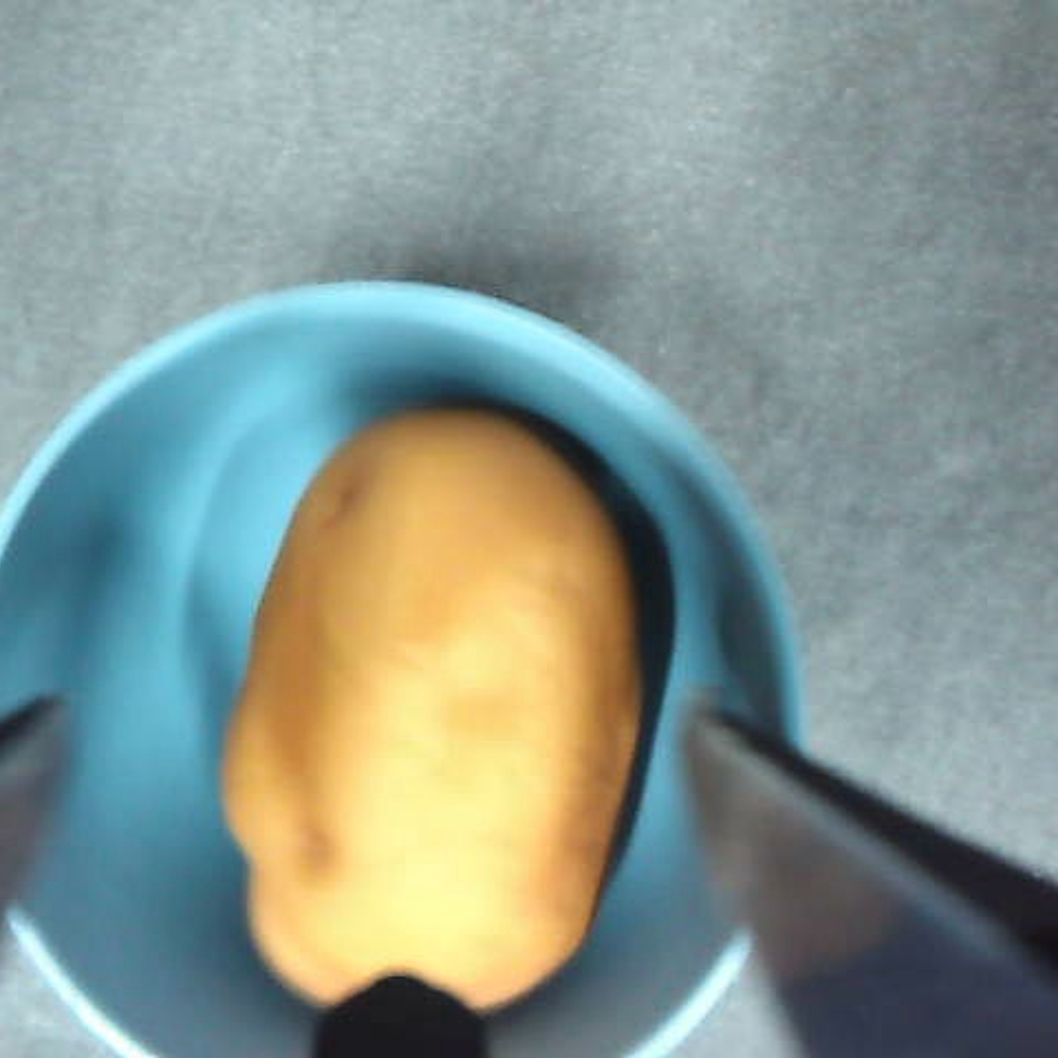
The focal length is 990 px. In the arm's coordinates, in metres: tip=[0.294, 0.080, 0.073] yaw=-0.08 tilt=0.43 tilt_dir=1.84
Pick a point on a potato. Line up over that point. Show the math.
Potato: pixel (437, 706)
Spot straight below the gripper: (388, 716)
Error right in the image ≈ 0.006 m
Error up in the image ≈ 0.002 m
Image right, in the arm's axes = (cos(yaw), sin(yaw)) = (cos(-0.08), sin(-0.08)) = (0.997, -0.080)
Image up, in the arm's axes = (-sin(yaw), cos(yaw)) = (0.080, 0.997)
Move = error right · image right + error up · image up = 0.006 · (0.997, -0.080) + 0.002 · (0.080, 0.997) = (0.006, 0.002) m
New position = tip + move = (0.294, 0.080) + (0.006, 0.002) = (0.300, 0.082) m
Distance to move = √(0.006² + 0.002²) = 0.006 m
Already lined up (within 0.02 m)? 0.006 < 0.02, so yes
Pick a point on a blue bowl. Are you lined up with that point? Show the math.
Blue bowl: pixel (106, 662)
Spot straight below the gripper: (388, 716)
Error right in the image ≈ -0.056 m
Error up in the image ≈ 0.003 m
Image right, in the arm's axes = (cos(yaw), sin(yaw)) = (cos(-0.08), sin(-0.08)) = (0.997, -0.080)
Image up, in the arm's axes = (-sin(yaw), cos(yaw)) = (0.080, 0.997)
Move = error right · image right + error up · image up = -0.056 · (0.997, -0.080) + 0.003 · (0.080, 0.997) = (-0.056, 0.007) m
New position = tip + move = (0.294, 0.080) + (-0.056, 0.007) = (0.238, 0.087) m
Distance to move = √((-0.056)² + 0.007²) = 0.056 m
Lined up (within 0.02 m)? 0.056 ≥ 0.02, so no
